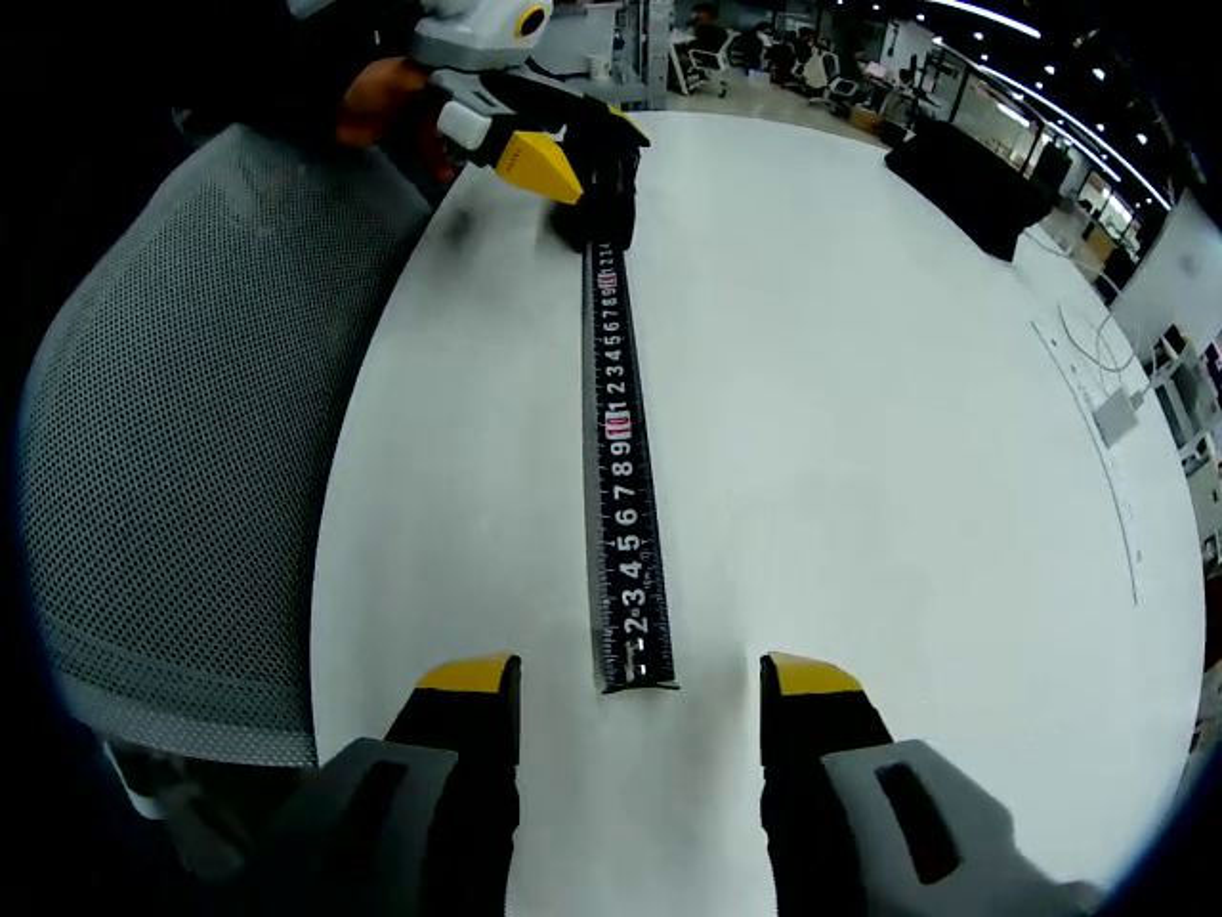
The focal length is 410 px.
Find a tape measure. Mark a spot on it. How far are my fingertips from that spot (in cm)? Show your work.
Where the fingertips would meet: at (637, 654), depth ≈ 12.5 cm
Tape measure: at (634, 654), depth ≈ 12.4 cm
Forward = object depth - fingertip depth = 12.4 - 12.5 = -0.1 cm
Right of the fingertips ≈ -0.1 cm
Down from the fingertips ≈ -0.1 cm
Total distance = √(forward² + right² + down²) = √((-0.1)² + (-0.1)² + (-0.1)²) = 0.2 cm
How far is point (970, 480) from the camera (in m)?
0.163
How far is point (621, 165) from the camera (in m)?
0.193
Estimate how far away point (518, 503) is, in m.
0.165
